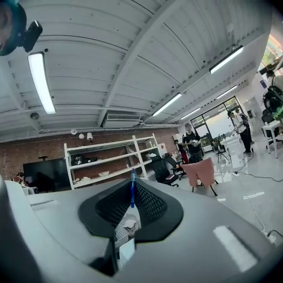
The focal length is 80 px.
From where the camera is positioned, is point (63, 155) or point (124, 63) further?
point (63, 155)

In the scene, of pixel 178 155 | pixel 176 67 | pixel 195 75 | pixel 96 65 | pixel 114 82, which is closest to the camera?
pixel 96 65

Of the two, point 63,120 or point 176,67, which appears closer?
point 176,67

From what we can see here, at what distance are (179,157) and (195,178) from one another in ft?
9.426

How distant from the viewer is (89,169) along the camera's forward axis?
2.155 meters

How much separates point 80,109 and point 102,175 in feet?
6.198

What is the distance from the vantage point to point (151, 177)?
3085 millimetres

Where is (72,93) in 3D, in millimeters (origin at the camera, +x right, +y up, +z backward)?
(-1452, 1030, -1260)

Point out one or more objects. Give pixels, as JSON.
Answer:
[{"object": "stick", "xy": [132, 191]}]

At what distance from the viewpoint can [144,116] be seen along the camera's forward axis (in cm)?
364.1

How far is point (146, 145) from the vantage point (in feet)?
12.339

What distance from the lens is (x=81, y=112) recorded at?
196.1 centimetres

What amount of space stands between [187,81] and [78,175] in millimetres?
4186

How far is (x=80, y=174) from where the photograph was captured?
6.398 ft

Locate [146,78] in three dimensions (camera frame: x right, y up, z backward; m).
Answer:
(0.147, 1.486, -1.673)

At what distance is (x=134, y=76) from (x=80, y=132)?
93.03 inches

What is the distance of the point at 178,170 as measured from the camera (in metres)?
2.886

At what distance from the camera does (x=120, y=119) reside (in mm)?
2582
